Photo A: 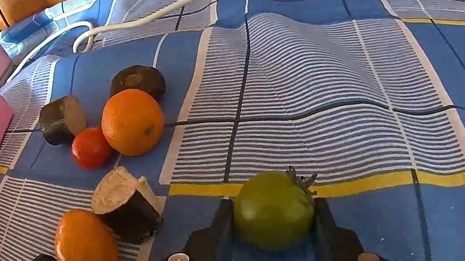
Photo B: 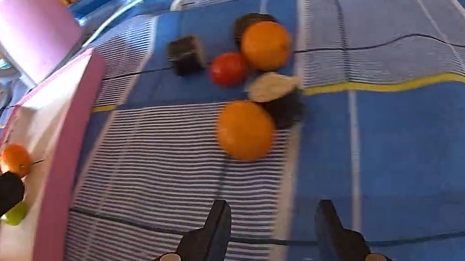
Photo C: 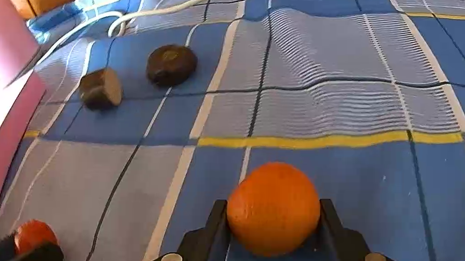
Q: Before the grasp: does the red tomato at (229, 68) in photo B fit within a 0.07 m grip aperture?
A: Yes.
